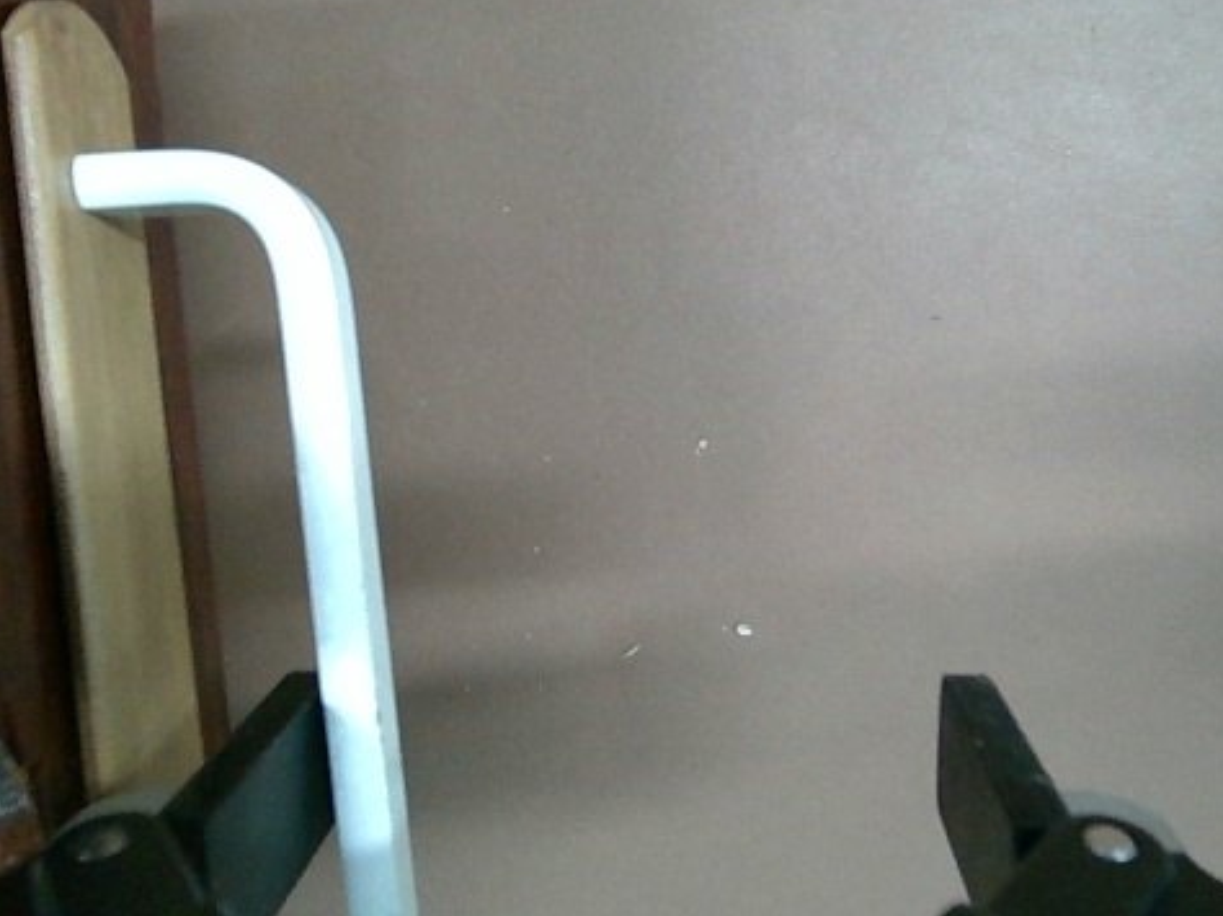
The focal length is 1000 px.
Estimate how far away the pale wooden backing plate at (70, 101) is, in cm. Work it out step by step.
True size ≈ 11.1 cm
Opposite edges: (57, 4), (146, 786)
Size in pixels = sqrt((146 - 57)^2 + (786 - 4)^2) = 787 px
Distance = focal length * true size / size in pixels = 1000 * 11.1 / 787 = 14.1 cm
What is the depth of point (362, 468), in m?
0.135
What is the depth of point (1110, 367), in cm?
29.7
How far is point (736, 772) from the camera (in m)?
0.292
